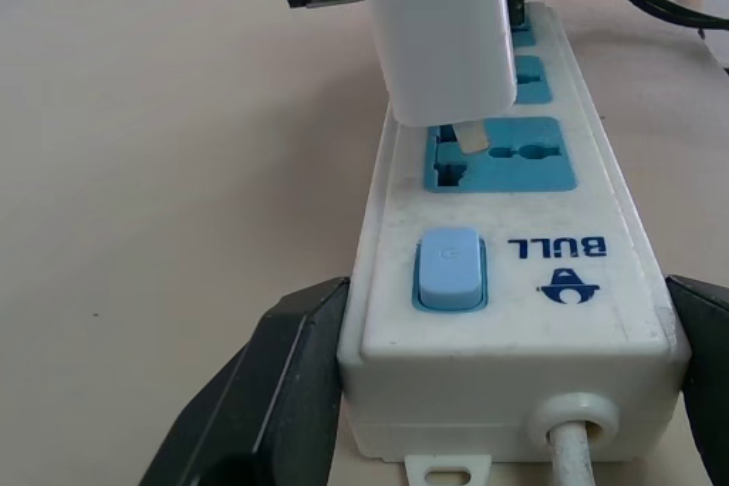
In the real world, how wide is the pale blue button seen at (451, 269)? ~0.5 inches.
Hey, which is nearer the camera, the blue socket seen at (502, 155) or the charger seen at (436, 9)? The charger.
How far off is the pale blue button seen at (451, 269) from whoever took this picture? ~3.9 inches.
